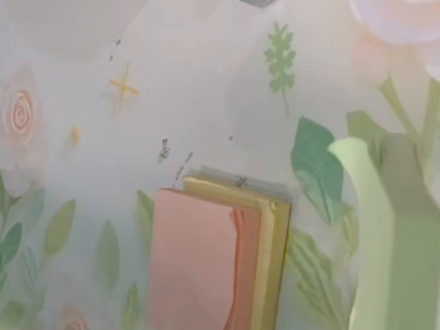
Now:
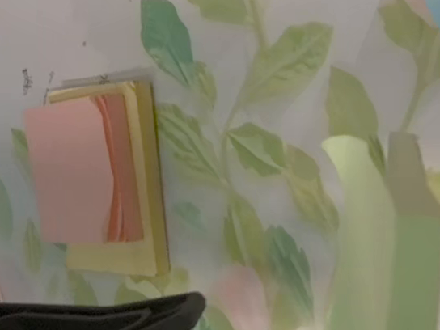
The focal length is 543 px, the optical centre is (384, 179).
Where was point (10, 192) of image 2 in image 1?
[121, 249]
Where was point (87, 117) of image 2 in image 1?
[221, 225]
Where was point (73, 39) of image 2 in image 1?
[220, 129]
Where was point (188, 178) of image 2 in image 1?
[306, 315]
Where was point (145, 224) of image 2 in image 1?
out of view
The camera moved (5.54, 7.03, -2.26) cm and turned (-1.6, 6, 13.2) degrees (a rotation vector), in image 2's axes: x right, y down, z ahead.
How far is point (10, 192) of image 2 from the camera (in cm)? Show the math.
Same point in image 1: (121, 249)
Lens distortion: small, but non-square pixels can throw off triangulation
Depth by eye: about 37.4 cm
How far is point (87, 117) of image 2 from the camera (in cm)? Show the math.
Same point in image 1: (221, 225)
Lens distortion: small
Without the rotation = (221, 225) rotated by (1.6, -6, -13.2) degrees = (172, 255)
Disparity in y = 255 - 117 = 138 px
Pixels from centre = 255 - 179 = 76 px
Depth = (focal length * move down - pixels from centre * move ahead) / disparity = (543 * 7.03 - 76 * (-2.26)) / 138 = (3817.29 - (-171.76)) / 138 = 3989.05 / 138 = 28.9 cm
